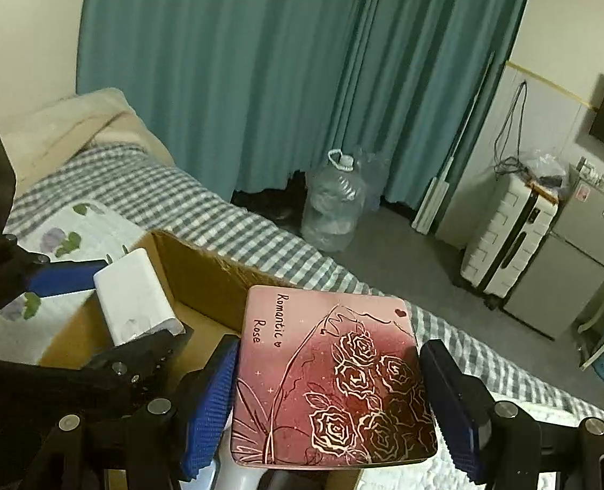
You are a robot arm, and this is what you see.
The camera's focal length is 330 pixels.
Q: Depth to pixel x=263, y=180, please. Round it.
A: Estimated at 1.8 meters.
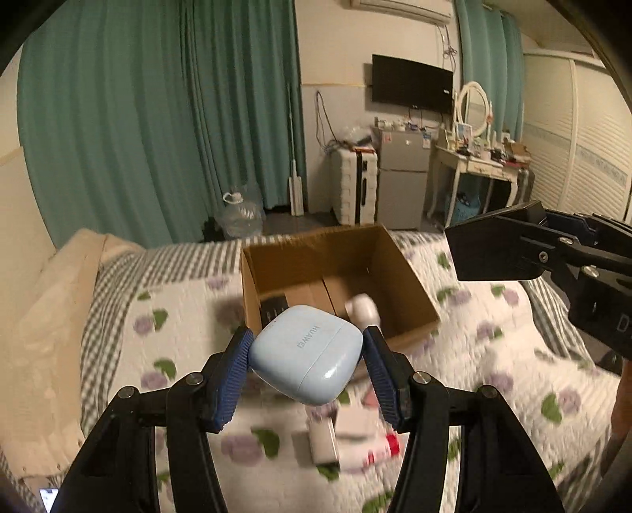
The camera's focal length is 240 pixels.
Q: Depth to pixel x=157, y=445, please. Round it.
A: Estimated at 0.2 meters.
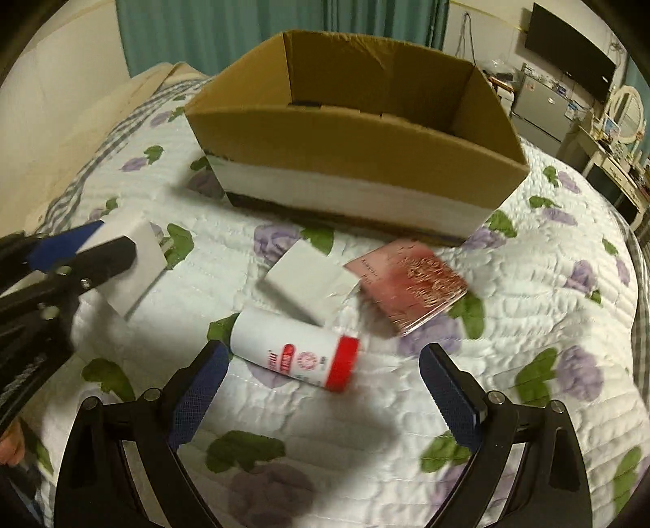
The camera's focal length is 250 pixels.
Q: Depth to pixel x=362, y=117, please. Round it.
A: Estimated at 0.1 meters.
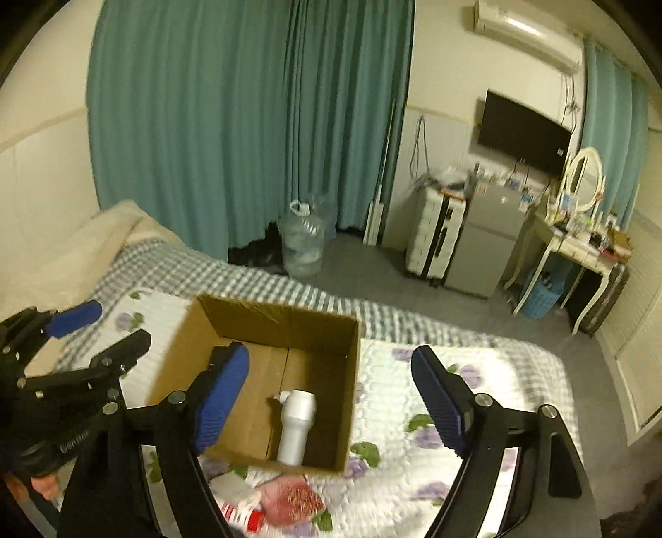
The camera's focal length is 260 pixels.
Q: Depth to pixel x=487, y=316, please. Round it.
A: Estimated at 1.5 meters.
